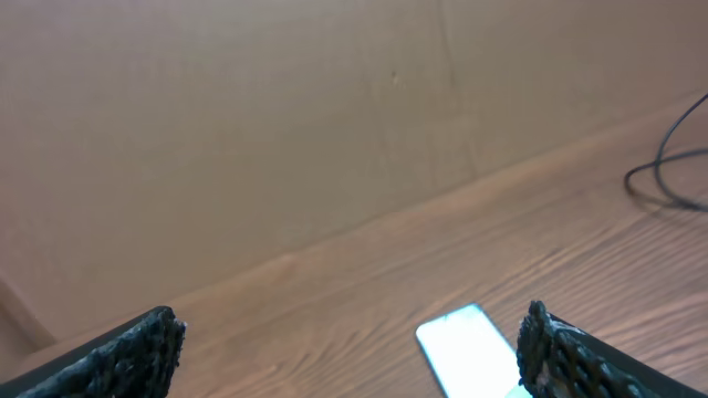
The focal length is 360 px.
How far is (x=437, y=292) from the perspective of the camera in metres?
0.444

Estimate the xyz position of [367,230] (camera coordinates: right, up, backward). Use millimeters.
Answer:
(22, -55, -638)

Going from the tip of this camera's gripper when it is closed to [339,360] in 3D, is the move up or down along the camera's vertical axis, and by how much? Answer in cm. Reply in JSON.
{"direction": "down", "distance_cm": 14.5}

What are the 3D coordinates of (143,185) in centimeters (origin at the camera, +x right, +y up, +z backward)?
(-34.1, 2.3, -57.6)

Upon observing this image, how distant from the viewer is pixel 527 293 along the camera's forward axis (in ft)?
1.303

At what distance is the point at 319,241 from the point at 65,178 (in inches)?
16.23

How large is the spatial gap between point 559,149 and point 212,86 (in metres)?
0.624

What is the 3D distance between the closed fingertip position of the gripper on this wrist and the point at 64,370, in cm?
6.0

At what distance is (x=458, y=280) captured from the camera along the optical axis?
453mm

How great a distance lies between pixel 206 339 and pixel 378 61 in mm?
497

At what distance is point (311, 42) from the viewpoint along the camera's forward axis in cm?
55.5

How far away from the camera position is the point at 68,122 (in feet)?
1.729

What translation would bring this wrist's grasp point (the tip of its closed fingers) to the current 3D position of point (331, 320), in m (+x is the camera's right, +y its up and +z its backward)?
(-0.030, -0.121, -0.367)

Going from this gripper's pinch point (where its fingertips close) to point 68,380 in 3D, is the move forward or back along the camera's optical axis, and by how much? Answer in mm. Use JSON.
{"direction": "back", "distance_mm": 34}

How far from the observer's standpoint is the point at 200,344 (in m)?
0.502

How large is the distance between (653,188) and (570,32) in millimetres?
311

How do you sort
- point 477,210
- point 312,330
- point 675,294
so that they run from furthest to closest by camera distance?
point 477,210, point 312,330, point 675,294

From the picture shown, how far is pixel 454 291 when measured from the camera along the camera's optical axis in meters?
0.437

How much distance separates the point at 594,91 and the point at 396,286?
543 mm

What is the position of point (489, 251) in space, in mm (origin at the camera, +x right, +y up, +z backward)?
(180, -70, -482)

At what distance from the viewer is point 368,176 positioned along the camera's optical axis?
0.641 meters

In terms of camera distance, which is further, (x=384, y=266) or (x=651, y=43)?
(x=651, y=43)

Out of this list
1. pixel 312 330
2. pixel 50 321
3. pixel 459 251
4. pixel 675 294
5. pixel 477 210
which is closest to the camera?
pixel 675 294

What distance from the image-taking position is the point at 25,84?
0.503 m

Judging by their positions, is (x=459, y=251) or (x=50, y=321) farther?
(x=50, y=321)

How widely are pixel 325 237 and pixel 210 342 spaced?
25.6 centimetres
